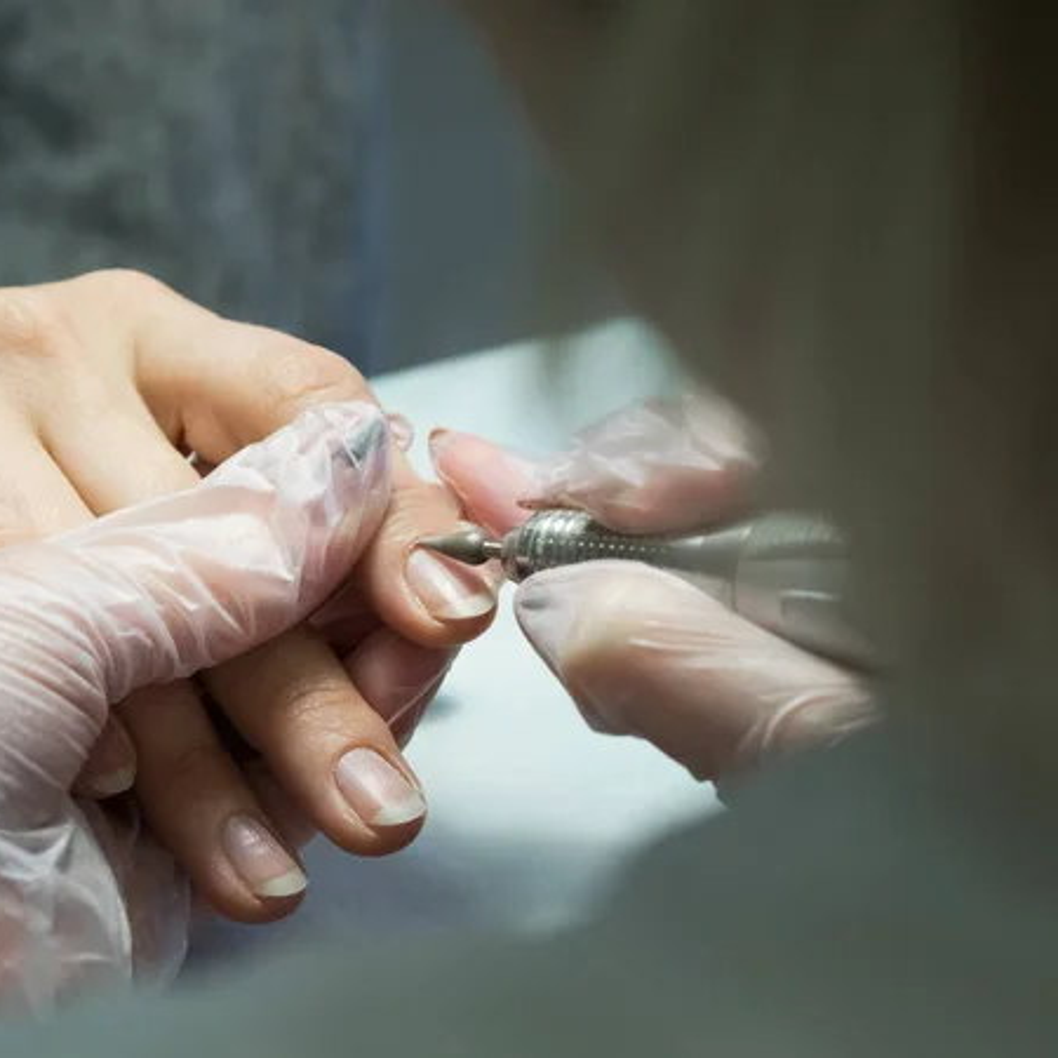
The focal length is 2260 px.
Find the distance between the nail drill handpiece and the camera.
Roughly 41.3 cm

